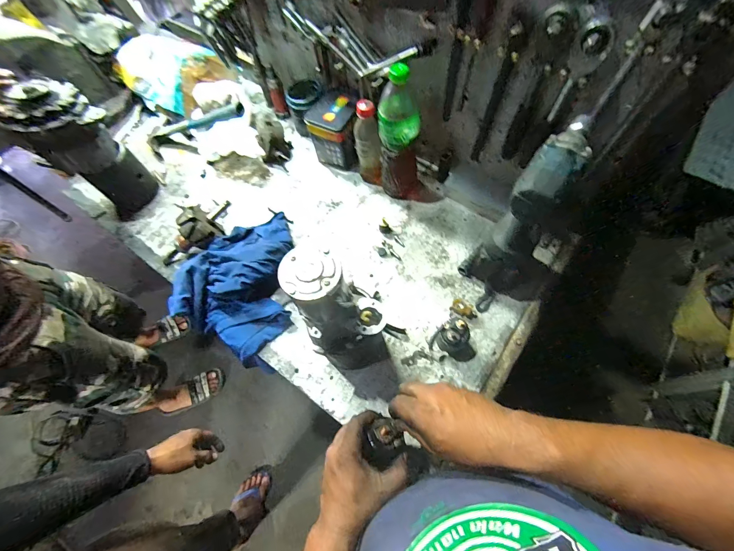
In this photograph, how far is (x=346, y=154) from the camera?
2.585 feet

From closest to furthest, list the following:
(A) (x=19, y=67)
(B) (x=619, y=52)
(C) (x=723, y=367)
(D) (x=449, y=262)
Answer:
(B) (x=619, y=52), (D) (x=449, y=262), (A) (x=19, y=67), (C) (x=723, y=367)

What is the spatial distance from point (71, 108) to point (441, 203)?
2.406ft

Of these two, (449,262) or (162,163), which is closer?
(449,262)

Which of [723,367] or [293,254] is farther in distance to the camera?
[723,367]

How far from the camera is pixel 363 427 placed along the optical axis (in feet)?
1.408

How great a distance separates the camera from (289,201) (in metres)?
0.774

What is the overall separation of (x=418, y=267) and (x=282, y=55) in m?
0.644

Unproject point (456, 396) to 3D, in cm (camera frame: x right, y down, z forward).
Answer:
(10.3, 13.9, 37.3)

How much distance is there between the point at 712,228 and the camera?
4.423ft

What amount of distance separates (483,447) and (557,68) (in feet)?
1.647

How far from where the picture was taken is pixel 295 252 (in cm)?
38.3

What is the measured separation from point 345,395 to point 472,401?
270mm

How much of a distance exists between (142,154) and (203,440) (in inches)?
29.46

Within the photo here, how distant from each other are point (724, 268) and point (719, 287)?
95mm

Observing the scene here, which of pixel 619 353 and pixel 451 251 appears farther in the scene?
pixel 619 353

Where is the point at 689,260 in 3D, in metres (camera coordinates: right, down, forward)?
(1.432, -0.069, 1.441)

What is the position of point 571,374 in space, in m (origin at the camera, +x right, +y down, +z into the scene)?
(0.996, 0.483, 1.582)

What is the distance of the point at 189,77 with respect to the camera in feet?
3.336

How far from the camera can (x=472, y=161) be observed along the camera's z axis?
687 millimetres

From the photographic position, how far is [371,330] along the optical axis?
43.4 centimetres

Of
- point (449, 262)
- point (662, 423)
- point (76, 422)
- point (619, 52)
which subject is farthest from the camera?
point (76, 422)

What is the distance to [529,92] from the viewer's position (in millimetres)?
510
